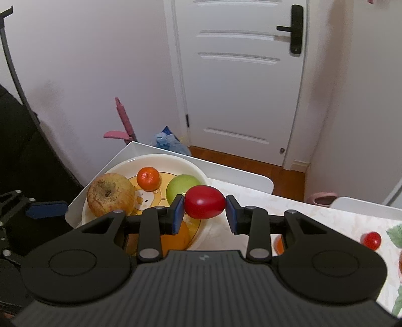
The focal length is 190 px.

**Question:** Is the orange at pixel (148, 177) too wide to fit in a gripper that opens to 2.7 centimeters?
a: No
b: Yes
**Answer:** b: Yes

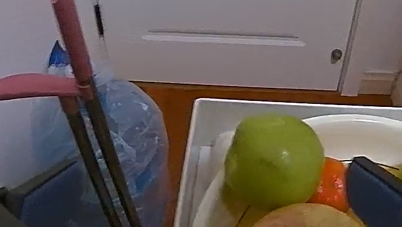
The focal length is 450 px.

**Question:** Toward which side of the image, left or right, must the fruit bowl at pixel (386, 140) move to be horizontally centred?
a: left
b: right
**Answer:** a: left

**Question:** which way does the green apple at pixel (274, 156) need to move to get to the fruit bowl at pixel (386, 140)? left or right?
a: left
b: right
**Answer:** b: right

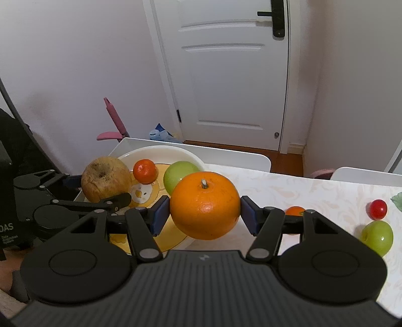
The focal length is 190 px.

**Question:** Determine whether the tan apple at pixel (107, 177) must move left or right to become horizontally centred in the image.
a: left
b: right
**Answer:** b: right

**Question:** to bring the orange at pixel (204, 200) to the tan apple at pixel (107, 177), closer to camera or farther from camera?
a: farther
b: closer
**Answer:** a: farther

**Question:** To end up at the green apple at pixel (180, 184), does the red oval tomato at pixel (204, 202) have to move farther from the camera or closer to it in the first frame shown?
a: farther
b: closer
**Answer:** a: farther

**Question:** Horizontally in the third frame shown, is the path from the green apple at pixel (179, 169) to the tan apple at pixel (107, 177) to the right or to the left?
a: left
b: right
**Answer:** a: left

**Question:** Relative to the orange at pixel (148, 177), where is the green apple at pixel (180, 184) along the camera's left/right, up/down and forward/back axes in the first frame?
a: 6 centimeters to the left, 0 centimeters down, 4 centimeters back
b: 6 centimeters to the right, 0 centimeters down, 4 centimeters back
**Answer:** b: 6 centimeters to the right, 0 centimeters down, 4 centimeters back

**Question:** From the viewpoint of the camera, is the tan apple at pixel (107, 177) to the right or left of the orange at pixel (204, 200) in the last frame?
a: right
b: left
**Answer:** b: left

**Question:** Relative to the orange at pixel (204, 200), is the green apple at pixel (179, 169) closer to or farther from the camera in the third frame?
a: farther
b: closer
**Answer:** a: farther

